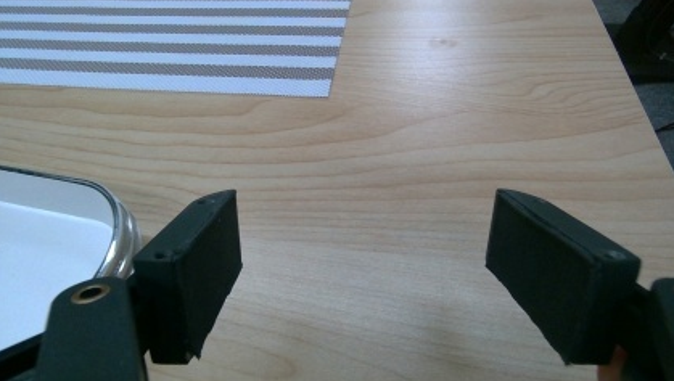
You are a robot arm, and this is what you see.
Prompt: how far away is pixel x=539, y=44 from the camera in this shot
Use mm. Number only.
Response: 212

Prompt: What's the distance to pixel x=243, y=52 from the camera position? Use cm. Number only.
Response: 22.8

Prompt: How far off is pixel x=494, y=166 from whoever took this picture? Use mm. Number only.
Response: 163

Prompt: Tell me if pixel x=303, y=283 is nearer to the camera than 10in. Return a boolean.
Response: True

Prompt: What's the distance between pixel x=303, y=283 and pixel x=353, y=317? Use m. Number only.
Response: 0.023

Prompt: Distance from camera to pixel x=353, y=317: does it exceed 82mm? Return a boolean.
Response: True

